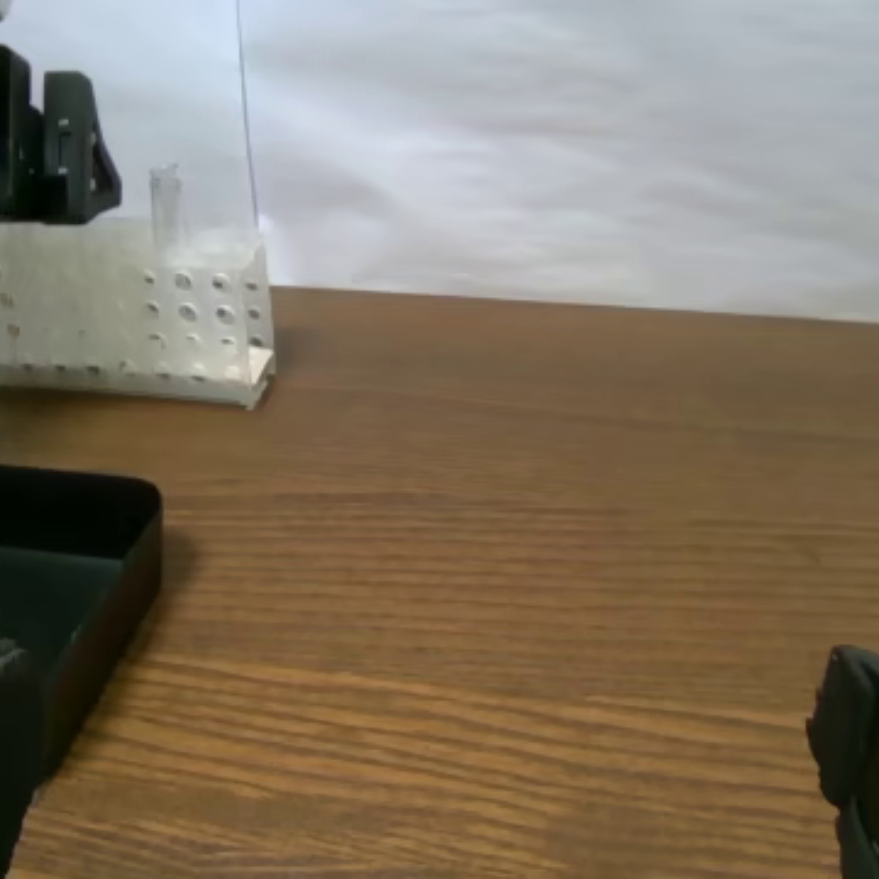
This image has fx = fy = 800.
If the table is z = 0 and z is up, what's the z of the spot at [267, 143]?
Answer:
It's 110 mm up.
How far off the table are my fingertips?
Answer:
The tips are 168 mm up.
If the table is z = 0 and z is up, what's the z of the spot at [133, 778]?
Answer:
It's 0 mm up.
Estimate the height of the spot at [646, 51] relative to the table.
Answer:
Its height is 179 mm.
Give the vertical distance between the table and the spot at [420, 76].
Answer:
It's 159 mm up.
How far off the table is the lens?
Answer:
It's 248 mm up.
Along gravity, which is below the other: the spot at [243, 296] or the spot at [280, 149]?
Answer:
It's the spot at [243, 296].
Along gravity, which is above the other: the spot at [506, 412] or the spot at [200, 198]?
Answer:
The spot at [200, 198] is higher.
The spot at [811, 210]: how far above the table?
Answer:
It's 80 mm up.
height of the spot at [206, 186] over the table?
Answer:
Its height is 77 mm.
